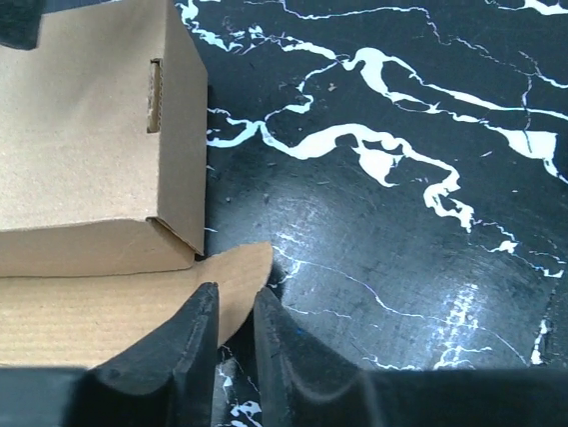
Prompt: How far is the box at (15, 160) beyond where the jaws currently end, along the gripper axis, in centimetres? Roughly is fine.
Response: 4cm

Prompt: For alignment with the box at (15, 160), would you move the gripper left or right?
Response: Left

